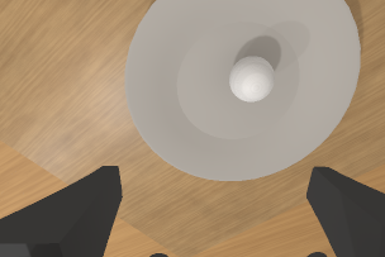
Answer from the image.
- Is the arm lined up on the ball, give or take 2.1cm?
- no
